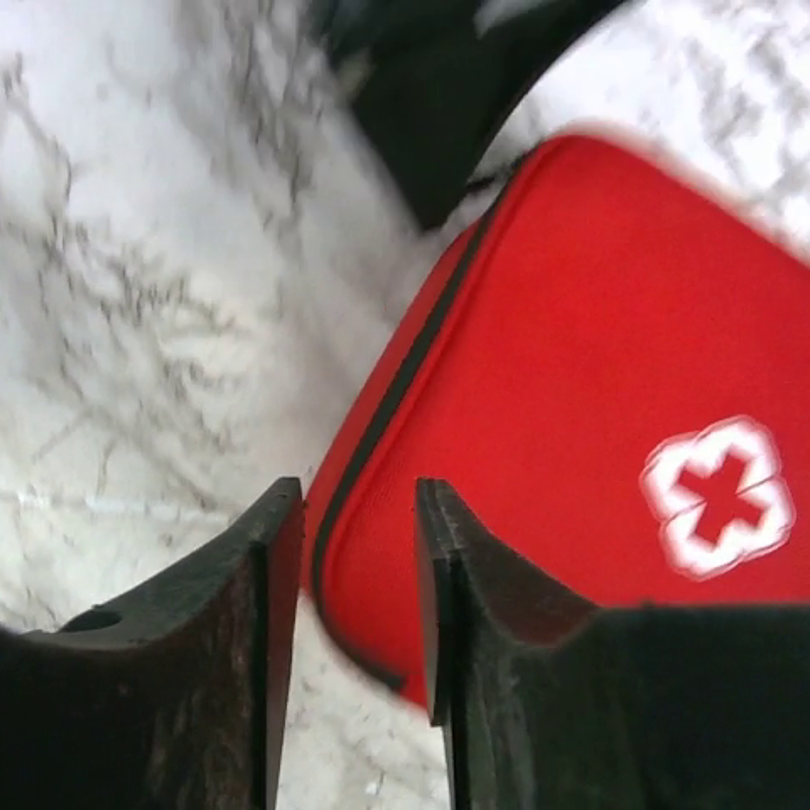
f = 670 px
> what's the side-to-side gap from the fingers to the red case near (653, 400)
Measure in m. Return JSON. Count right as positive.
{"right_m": 0.112}
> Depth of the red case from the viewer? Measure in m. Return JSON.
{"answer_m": 0.261}
